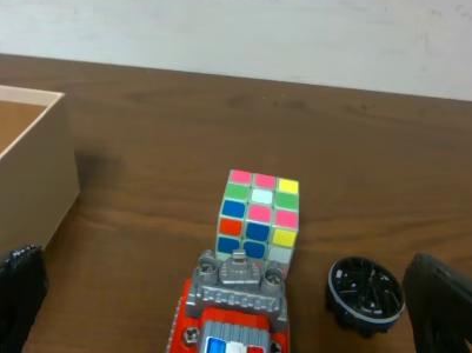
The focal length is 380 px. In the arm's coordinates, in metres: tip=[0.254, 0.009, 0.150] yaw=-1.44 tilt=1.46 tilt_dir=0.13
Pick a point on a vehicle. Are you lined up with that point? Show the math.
Vehicle: pixel (234, 312)
Spot straight below the gripper: below the image
Offset right in the image ≈ 0.009 m
Offset up in the image ≈ 0.056 m
Image right, in the arm's axes = (cos(yaw), sin(yaw)) = (cos(-1.44), sin(-1.44)) = (0.130, -0.991)
Image up, in the arm's axes = (-sin(yaw), cos(yaw)) = (0.991, 0.130)
Move = offset right · image right + offset up · image up = 0.009 · (0.130, -0.991) + 0.056 · (0.991, 0.130) = (0.057, -0.002) m
Goal = tip + move = (0.254, 0.009) + (0.057, -0.002) = (0.311, 0.007) m
Distance to move = √(0.057² + (-0.002)²) = 0.057 m
Lined up (within 0.02 m)? 0.057 ≥ 0.02, so no
